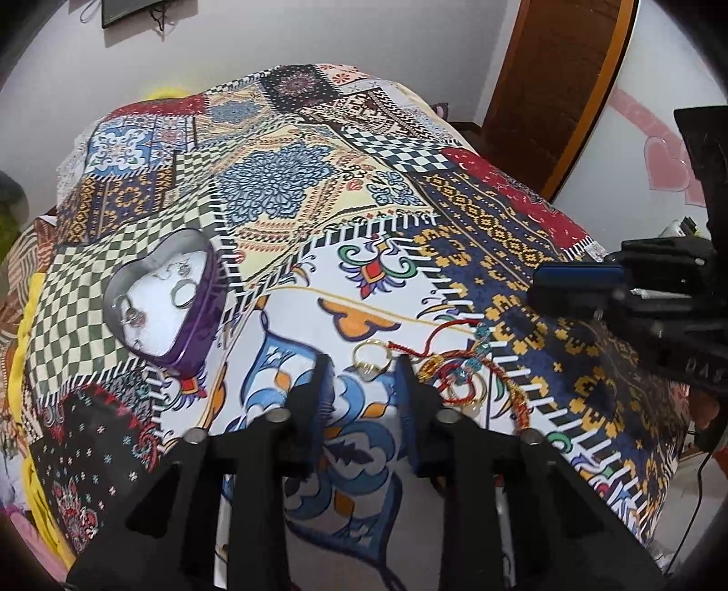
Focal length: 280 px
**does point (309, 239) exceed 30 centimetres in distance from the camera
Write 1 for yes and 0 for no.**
0

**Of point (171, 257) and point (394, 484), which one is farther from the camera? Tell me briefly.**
Farther: point (171, 257)

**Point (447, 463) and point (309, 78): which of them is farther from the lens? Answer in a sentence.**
That's point (309, 78).

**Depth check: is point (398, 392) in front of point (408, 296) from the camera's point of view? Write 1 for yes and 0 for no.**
1

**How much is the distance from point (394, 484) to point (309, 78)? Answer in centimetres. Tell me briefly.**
Approximately 73.2 centimetres.

